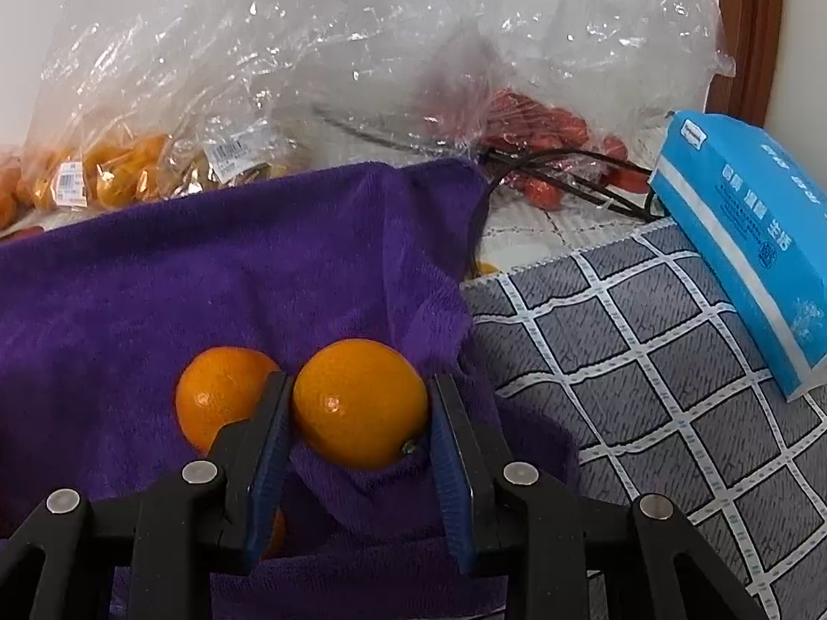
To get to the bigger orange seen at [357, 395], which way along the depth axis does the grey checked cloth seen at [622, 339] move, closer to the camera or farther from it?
closer
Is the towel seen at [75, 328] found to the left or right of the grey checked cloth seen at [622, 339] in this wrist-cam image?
left
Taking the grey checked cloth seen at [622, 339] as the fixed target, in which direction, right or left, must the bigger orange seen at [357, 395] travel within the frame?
right
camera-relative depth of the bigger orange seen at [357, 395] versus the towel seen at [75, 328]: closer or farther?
closer
